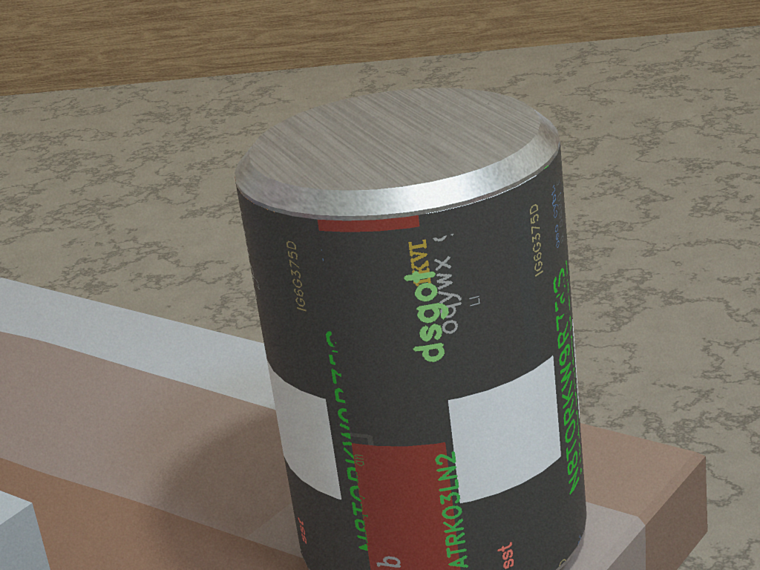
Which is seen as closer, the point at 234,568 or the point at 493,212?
the point at 493,212

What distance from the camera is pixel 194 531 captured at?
0.381 m

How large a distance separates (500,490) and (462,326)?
44 millimetres

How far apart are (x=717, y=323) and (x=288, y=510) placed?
1849 millimetres

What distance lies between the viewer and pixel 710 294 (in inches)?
88.35

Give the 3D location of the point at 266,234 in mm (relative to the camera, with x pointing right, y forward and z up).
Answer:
(-25, 305, 11)

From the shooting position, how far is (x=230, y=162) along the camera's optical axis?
3086 millimetres

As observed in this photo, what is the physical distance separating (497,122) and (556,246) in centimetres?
3.1

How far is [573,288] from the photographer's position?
232.3 centimetres

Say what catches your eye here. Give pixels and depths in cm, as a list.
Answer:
- can [419, 330]: 29.8 cm

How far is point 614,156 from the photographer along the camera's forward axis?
9.311 ft

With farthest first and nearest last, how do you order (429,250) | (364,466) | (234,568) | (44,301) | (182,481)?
(44,301), (182,481), (234,568), (364,466), (429,250)

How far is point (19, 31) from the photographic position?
3.713 metres

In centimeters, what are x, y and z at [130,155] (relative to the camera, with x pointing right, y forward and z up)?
(-56.8, 321.5, 29.5)

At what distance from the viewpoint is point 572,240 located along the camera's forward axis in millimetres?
2497

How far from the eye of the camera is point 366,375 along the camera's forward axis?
0.305m

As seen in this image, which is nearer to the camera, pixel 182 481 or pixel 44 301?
pixel 182 481

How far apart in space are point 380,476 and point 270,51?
343.4cm
